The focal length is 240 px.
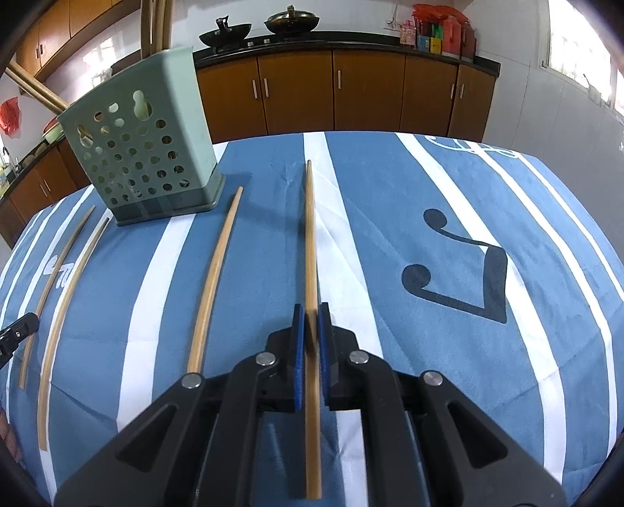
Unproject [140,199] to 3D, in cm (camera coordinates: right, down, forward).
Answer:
(-15.8, -5.0, 17.7)

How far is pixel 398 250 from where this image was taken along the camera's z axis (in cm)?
15.7

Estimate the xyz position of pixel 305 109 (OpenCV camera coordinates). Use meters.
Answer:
(-0.027, -0.773, 1.109)

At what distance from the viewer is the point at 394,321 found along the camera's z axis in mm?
124

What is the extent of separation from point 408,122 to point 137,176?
1477 mm

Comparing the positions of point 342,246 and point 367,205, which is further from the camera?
point 367,205

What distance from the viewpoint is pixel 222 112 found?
1041 millimetres

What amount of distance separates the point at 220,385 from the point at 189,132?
0.165 meters

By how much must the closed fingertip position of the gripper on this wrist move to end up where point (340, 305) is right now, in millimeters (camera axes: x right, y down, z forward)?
(15, -7, 3)

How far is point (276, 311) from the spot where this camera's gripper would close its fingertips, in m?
0.021

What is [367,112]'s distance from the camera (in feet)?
3.785

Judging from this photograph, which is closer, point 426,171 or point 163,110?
point 163,110

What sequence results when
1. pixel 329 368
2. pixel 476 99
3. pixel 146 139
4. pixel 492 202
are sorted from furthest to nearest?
pixel 476 99 → pixel 492 202 → pixel 146 139 → pixel 329 368

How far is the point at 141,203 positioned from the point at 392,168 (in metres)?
0.251

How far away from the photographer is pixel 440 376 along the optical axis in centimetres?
6.4

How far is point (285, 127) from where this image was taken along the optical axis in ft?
3.861

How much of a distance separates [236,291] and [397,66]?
140.0 cm

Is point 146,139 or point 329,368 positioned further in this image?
point 146,139

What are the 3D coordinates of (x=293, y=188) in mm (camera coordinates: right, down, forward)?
(-16, -58, 207)

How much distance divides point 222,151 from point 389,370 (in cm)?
29.3

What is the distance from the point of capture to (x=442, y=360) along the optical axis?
0.106 m

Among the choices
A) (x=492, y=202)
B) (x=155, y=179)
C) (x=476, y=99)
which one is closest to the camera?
(x=155, y=179)

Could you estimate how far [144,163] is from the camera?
0.150 metres

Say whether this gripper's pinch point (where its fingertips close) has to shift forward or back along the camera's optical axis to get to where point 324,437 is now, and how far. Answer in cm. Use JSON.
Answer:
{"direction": "back", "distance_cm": 4.2}

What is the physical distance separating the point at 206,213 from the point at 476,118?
1.802 metres

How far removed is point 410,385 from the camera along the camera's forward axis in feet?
0.222

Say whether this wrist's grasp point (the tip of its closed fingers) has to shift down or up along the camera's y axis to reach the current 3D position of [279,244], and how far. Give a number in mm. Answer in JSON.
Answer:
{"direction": "up", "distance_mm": 43}
